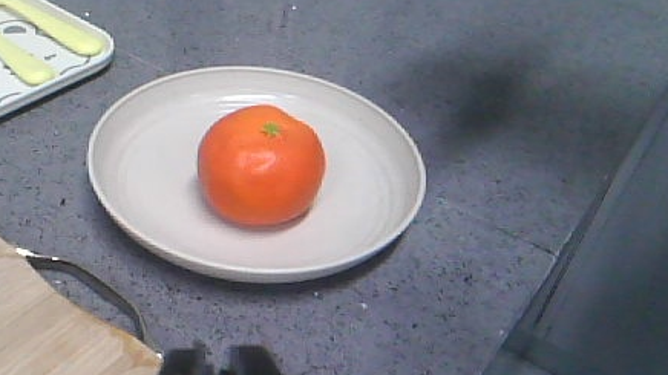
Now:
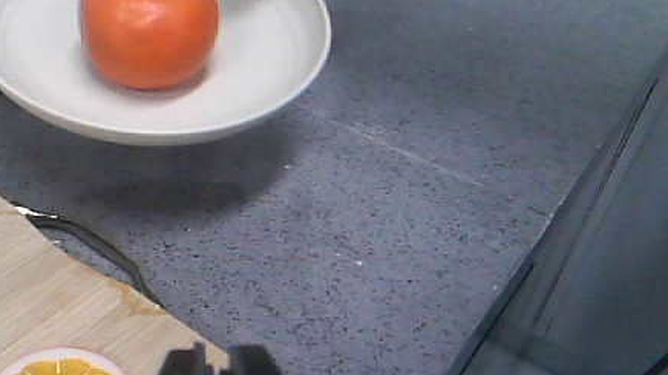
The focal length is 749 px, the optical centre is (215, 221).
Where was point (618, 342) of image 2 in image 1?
[619, 345]
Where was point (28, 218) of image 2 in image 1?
[28, 260]
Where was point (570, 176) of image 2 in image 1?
[576, 210]
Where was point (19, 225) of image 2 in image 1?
[20, 269]
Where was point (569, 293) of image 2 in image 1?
[570, 296]
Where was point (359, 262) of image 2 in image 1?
[363, 305]
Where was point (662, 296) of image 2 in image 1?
[664, 301]
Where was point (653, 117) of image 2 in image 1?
[657, 124]
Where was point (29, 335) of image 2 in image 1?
out of view
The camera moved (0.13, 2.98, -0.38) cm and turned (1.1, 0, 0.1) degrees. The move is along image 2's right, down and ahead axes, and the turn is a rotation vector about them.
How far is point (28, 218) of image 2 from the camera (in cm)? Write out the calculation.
In image 1: (28, 260)
Lens distortion: small
Corrected for the turn = (28, 260) rotated by (-1.1, 0, -0.1) degrees = (28, 275)
Disparity in y = 275 - 218 = 57 px
Pixels from centre = 275 - 221 = 54 px
Depth = (focal length · move down - pixels from centre · move ahead) / disparity = (749 · 2.98 - 54 · (-0.38)) / 57 = (2232.02 - (-20.52)) / 57 = 2252.54 / 57 = 39.5 cm
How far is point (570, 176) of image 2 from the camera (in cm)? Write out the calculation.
In image 1: (576, 210)
Lens distortion: small
Corrected for the turn = (576, 210) rotated by (-1.1, 0, -0.1) degrees = (576, 224)
Disparity in y = 224 - 176 = 48 px
Pixels from centre = 224 - 221 = 3 px
Depth = (focal length · move down - pixels from centre · move ahead) / disparity = (749 · 2.98 - 3 · (-0.38)) / 48 = (2232.02 - (-1.14)) / 48 = 2233.16 / 48 = 46.5 cm
